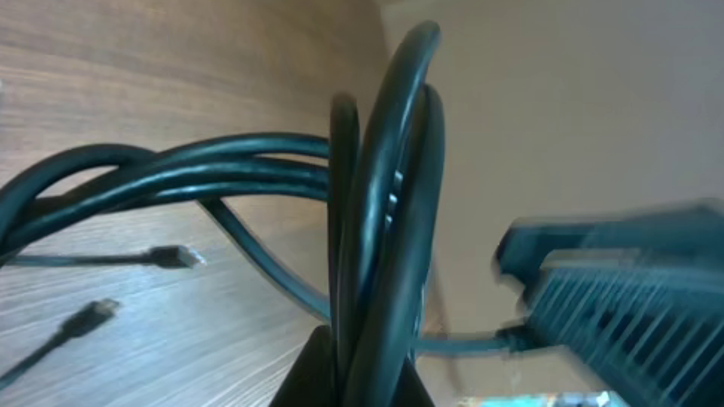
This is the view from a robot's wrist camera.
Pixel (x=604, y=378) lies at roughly 13.1 centimetres from the camera.
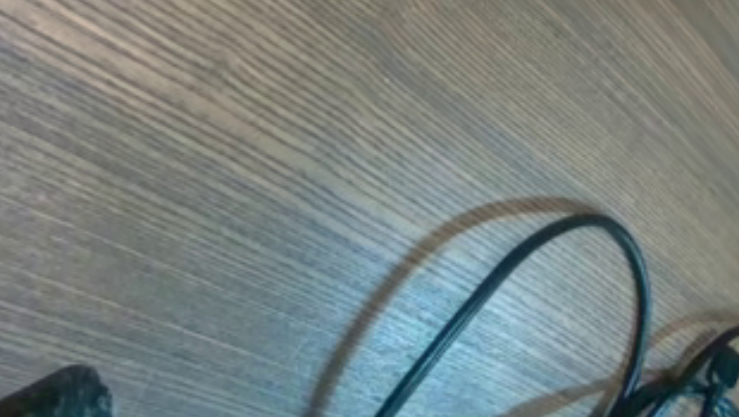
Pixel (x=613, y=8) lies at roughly 29.7 centimetres from the camera.
